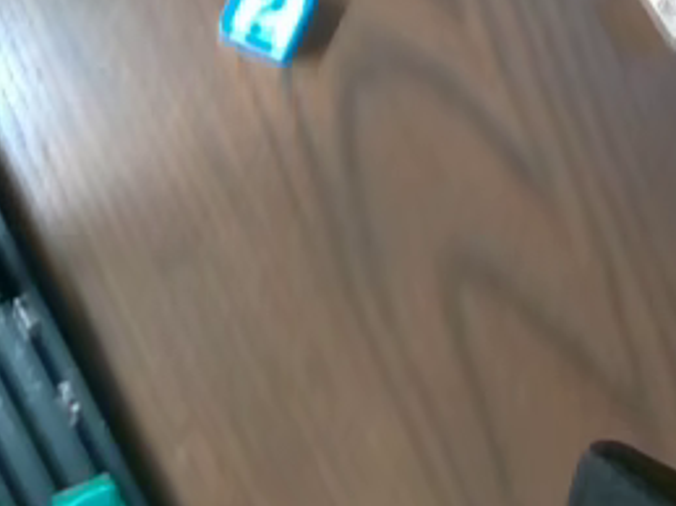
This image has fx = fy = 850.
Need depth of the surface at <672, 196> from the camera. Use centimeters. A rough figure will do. Approximately 38 cm
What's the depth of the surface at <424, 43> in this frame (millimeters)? Approximately 362 mm
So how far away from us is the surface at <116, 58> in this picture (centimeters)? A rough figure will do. Approximately 35 cm
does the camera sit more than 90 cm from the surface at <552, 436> No
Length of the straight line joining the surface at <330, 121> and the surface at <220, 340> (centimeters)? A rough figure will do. Approximately 11 cm
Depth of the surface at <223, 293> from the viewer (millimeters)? Approximately 370 mm
